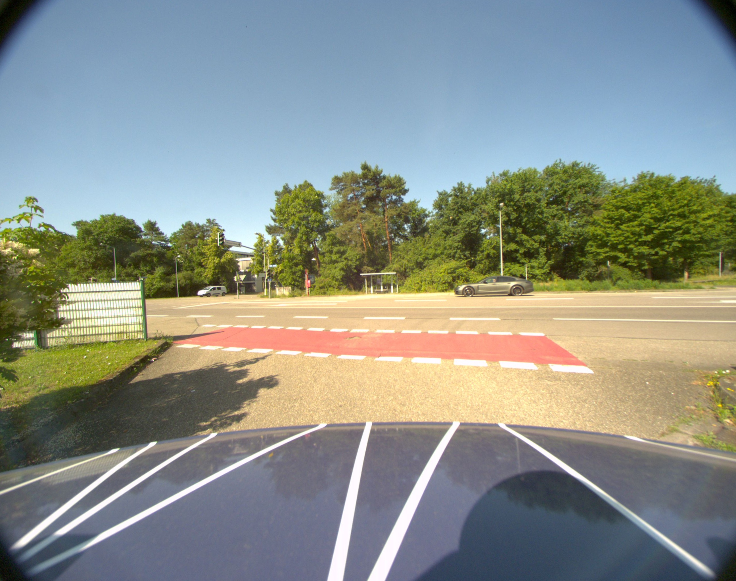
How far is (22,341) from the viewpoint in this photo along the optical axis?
2288mm

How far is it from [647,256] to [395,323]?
25386 millimetres

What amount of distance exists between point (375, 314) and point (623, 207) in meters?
25.9

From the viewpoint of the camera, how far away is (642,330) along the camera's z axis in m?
6.38

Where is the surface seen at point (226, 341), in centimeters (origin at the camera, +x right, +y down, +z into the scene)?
(-402, 135, 726)

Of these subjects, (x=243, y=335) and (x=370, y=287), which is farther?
(x=370, y=287)

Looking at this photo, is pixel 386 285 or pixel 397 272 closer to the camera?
pixel 386 285

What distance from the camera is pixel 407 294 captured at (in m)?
24.7

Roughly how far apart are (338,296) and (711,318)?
23140 mm

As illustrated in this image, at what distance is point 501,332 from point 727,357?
142 inches

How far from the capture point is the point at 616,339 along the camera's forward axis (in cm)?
577

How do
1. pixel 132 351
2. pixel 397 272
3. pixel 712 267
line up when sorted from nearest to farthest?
pixel 132 351
pixel 397 272
pixel 712 267

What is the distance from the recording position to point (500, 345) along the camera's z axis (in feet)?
18.4

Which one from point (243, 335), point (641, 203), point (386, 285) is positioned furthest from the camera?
point (386, 285)

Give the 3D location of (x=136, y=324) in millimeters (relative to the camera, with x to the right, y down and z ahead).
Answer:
(-5695, 752, 6314)

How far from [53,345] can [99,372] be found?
108 inches

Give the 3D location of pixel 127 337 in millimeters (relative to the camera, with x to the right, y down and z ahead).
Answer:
(-5842, 1060, 6247)

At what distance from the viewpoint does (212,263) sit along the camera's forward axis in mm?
46811

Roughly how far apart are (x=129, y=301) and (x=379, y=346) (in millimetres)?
6141

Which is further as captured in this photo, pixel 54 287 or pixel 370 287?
pixel 370 287

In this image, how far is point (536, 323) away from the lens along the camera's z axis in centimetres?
779

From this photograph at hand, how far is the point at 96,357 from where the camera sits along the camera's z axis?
5.68m

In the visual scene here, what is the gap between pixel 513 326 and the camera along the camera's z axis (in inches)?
295
